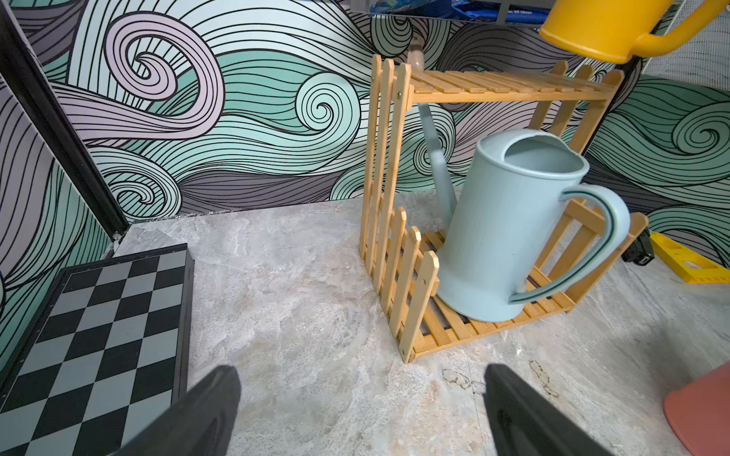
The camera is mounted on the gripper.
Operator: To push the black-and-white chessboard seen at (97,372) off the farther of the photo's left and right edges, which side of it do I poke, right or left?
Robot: left
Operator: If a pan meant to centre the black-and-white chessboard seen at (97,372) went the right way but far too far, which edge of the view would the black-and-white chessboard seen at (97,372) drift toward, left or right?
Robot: right
